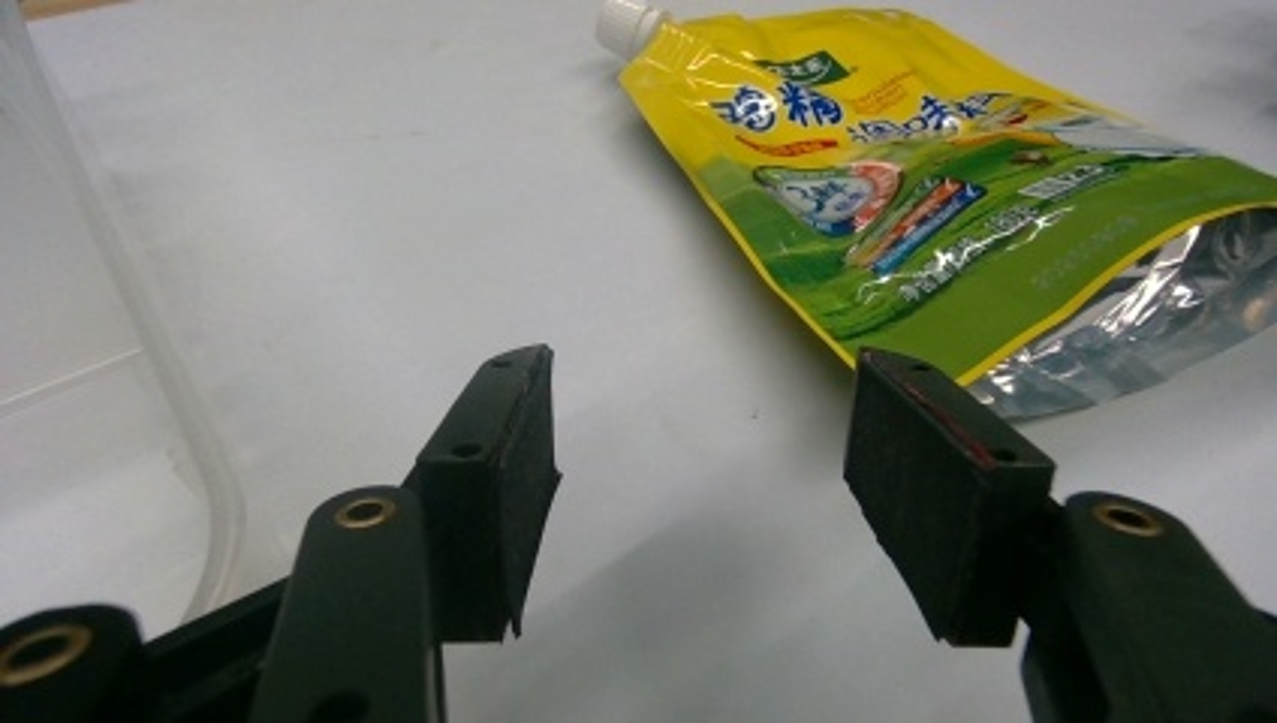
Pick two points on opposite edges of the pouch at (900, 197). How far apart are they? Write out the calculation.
Physical size ≈ 18.1 cm
Opposite edges: (621, 72), (1228, 345)
Size in the image = √((1228 − 621)² + (345 − 72)²) = 666 px
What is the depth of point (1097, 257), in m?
0.120
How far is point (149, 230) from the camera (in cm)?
18.3
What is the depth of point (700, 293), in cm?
16.8
